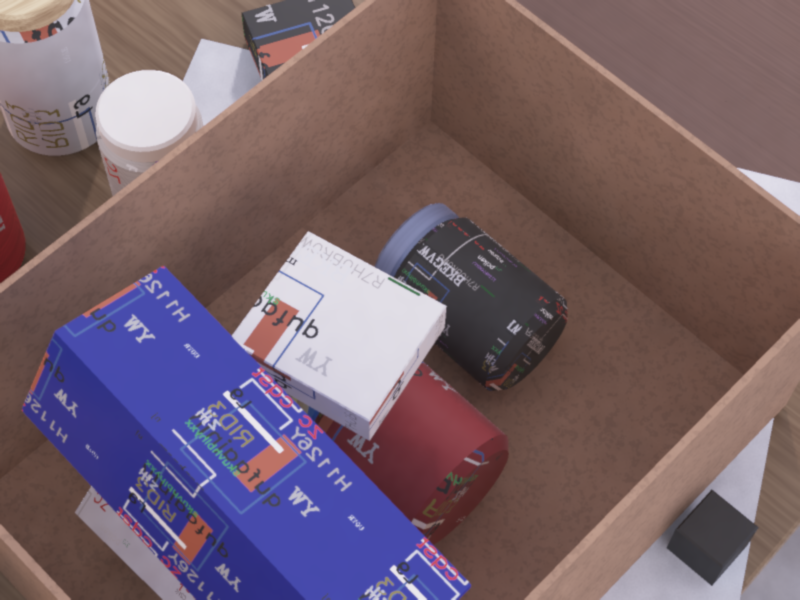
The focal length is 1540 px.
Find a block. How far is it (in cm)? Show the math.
Position in the image: (711, 537)
Endpoints: (687, 565), (735, 508)
Span in the image = √((735 - 687)² + (565 - 508)²) = 75 px
Real span ≈ 4.4 cm
Depth = focal length × real span / span in the image = 1540 × 4.4 / 75 = 90.3 cm
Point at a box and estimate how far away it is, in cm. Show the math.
Position in the image: (340, 334)
Endpoints: (269, 285), (410, 378)
Span in the image = √((410 - 269)² + (378 - 285)²) = 169 px
Real span ≈ 8.9 cm
Depth = focal length × real span / span in the image = 1540 × 8.9 / 169 = 81.1 cm
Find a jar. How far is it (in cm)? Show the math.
Position in the image: (477, 295)
Endpoints: (394, 234), (543, 358)
Span in the image = √((543 - 394)² + (358 - 234)²) = 194 px
Real span ≈ 11.6 cm
Depth = focal length × real span / span in the image = 1540 × 11.6 / 194 = 92.1 cm
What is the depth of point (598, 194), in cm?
92.4
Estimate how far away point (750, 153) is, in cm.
140.0
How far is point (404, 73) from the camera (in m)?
0.947
